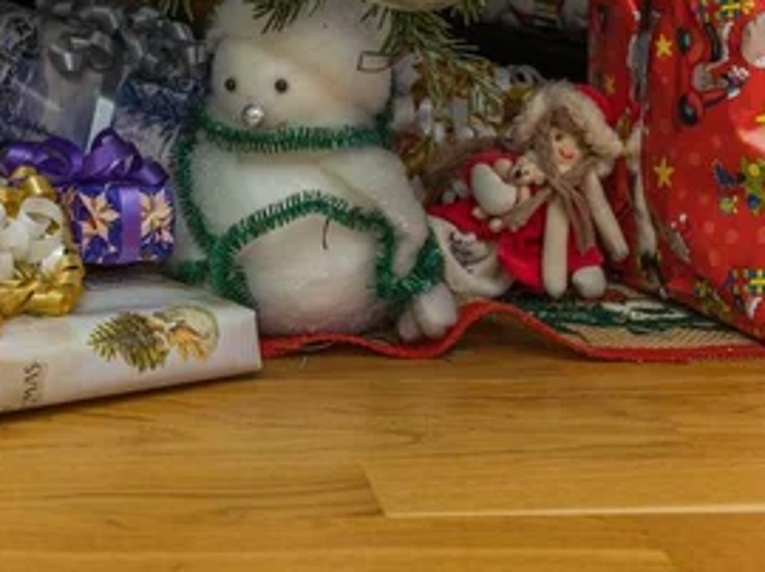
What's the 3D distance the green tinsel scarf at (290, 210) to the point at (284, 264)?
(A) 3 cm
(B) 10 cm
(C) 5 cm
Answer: (A)
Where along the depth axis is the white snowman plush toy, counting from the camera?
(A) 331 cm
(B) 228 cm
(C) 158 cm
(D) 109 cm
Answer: (C)
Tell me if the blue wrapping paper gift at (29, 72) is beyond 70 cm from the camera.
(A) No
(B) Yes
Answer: (B)
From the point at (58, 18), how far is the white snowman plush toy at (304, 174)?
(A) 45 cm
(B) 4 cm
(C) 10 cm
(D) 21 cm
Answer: (D)
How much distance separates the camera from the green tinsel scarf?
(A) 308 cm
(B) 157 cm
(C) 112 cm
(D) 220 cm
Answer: (B)
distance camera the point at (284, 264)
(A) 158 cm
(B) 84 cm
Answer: (A)
